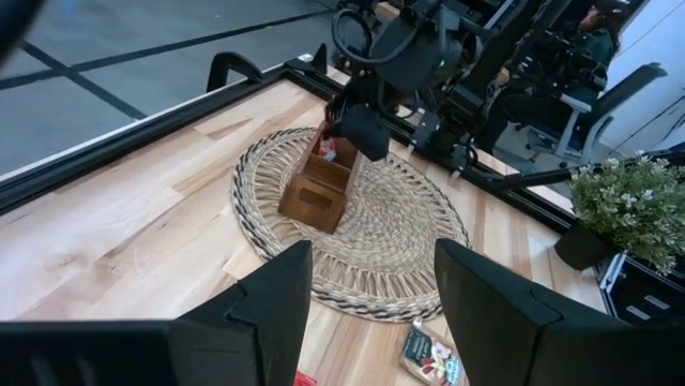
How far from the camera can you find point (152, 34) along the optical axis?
7.970 ft

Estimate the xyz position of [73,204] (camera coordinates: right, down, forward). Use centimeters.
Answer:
(-28.1, 0.8, 35.5)

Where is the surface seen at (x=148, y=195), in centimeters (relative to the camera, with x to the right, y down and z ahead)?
(-22.8, 0.0, 40.0)

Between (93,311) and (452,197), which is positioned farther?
(452,197)

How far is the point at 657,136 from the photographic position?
3.387 m

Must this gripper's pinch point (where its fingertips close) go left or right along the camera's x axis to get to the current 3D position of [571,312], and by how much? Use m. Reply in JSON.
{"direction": "right", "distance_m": 0.031}

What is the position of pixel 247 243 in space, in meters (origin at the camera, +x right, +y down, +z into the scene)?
(-0.113, 0.056, 0.403)

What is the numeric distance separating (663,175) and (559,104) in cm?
233.1

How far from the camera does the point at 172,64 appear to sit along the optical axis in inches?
88.35

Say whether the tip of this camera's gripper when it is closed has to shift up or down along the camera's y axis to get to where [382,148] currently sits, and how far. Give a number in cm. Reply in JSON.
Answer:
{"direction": "up", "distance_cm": 7.4}

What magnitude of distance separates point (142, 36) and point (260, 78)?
7.422 feet

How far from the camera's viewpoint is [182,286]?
0.337m

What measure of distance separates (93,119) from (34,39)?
0.782 m

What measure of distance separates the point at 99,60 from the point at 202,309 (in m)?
2.488

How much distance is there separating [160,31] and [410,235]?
9.081 ft

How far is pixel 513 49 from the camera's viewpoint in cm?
54.8

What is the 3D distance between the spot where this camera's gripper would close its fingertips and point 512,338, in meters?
0.049

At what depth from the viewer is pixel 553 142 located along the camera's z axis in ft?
8.669

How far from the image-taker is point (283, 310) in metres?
0.073

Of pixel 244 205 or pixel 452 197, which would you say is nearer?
pixel 244 205

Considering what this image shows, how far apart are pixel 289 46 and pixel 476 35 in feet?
10.603

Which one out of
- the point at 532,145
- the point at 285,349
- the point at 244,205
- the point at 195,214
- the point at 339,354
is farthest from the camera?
the point at 532,145

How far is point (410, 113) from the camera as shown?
869mm

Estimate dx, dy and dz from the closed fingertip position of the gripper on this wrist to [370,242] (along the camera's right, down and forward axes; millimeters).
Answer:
(25, 45, 366)

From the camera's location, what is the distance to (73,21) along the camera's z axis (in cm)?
217.2

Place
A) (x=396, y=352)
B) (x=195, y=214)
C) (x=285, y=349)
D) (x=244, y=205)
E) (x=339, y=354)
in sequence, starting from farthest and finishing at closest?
(x=244, y=205), (x=195, y=214), (x=396, y=352), (x=339, y=354), (x=285, y=349)

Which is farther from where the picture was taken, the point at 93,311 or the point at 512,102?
the point at 512,102
